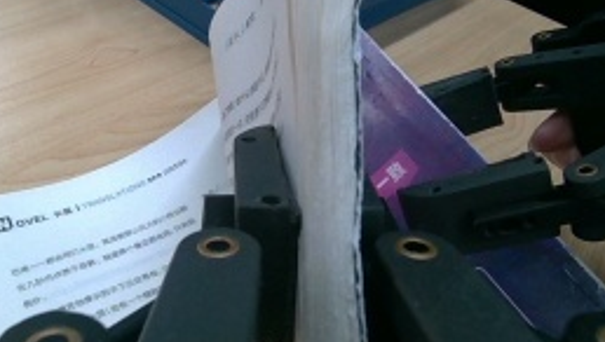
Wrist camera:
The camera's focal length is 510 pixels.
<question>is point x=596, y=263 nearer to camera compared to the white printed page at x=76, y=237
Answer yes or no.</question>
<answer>No.</answer>
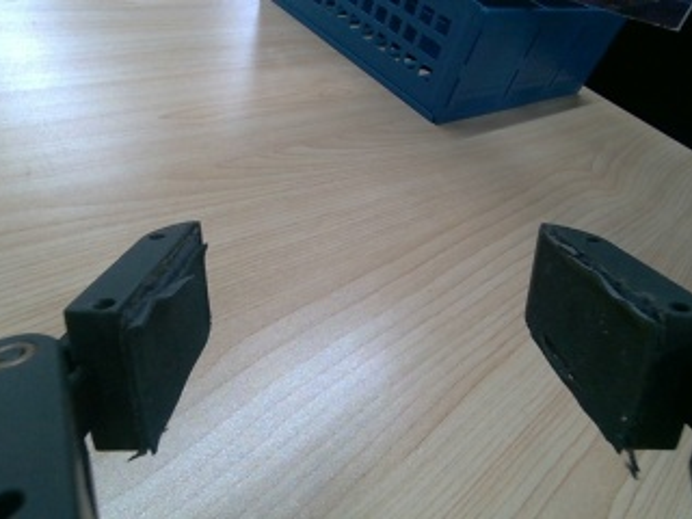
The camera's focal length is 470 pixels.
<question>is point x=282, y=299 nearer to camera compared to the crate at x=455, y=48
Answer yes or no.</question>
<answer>Yes.</answer>
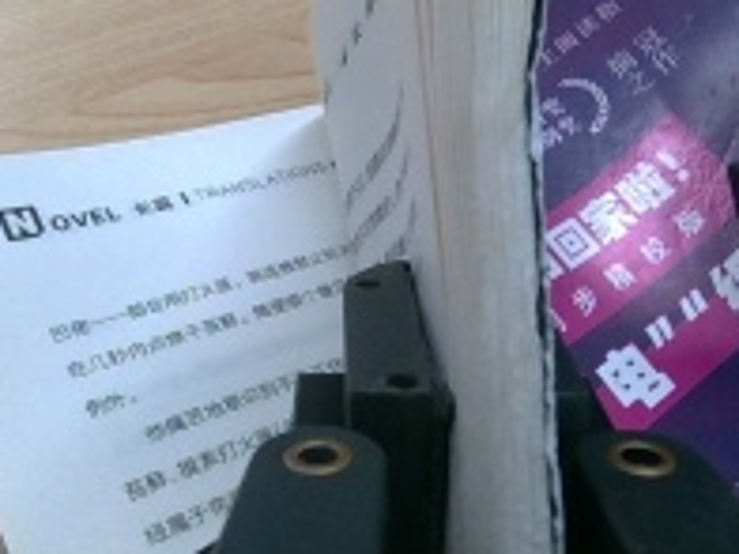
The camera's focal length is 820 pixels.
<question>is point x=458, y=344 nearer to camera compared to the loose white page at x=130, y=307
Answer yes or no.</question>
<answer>Yes.</answer>
